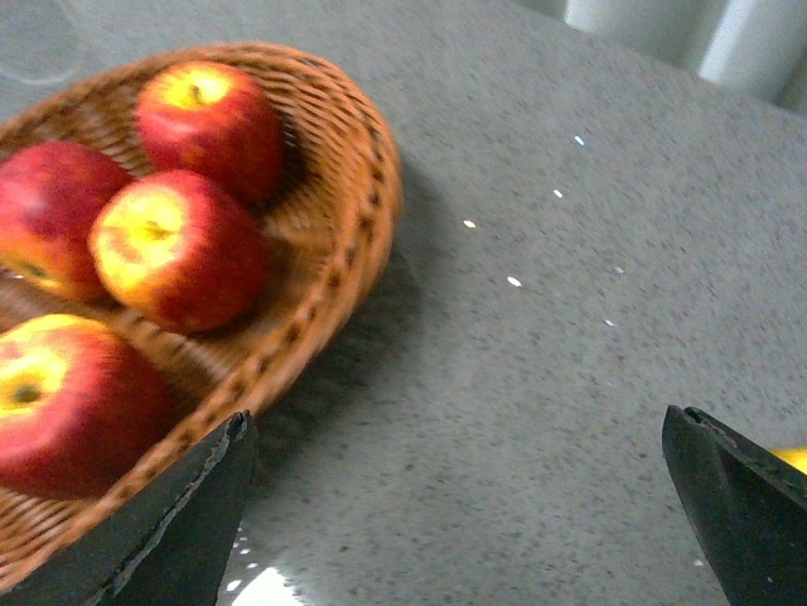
how much further does the gripper need to advance to be level with the apples located at [178, 246]
Round it.
Answer: about 12 cm
What side-to-side motion aligns the claw with the apples located at [178, 246]? Round it.
Answer: left: 10 cm
